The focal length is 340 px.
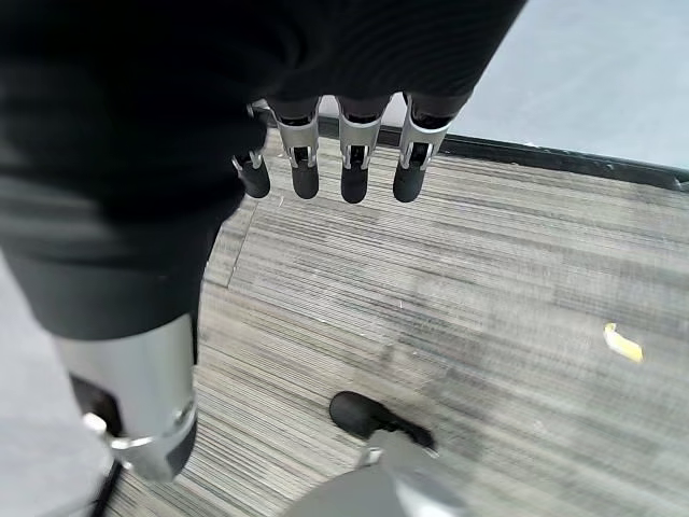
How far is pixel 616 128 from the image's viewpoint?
50.3cm

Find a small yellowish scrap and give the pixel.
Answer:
(623, 343)

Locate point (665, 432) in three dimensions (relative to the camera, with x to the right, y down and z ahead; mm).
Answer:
(466, 217, 469)

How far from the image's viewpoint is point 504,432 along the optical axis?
20.98 inches

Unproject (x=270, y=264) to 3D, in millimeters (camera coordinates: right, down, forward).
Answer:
(-124, -24, 713)

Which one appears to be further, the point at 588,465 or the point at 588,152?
the point at 588,152

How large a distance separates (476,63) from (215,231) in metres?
0.07

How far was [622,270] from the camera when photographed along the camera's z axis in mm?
507

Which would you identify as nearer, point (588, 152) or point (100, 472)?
point (588, 152)

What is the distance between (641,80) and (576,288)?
28.1cm

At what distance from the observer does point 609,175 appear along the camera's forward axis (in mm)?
528

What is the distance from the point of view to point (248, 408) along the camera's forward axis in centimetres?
68.9

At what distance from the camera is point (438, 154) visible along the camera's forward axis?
2.031ft

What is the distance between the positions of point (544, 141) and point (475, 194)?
0.14 metres

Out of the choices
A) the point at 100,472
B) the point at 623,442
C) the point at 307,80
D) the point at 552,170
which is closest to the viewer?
the point at 307,80

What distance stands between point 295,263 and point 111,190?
25.26 inches

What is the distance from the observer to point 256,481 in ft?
2.17

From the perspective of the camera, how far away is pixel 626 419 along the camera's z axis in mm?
486
